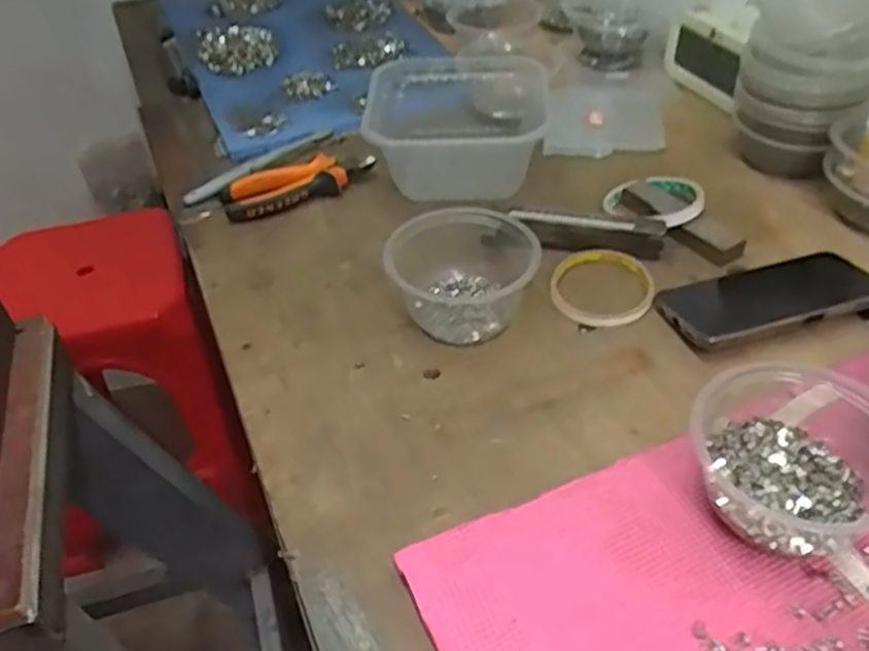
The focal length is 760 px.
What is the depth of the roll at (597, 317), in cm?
61.4
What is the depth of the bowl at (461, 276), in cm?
59.8
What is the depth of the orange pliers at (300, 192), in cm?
73.4
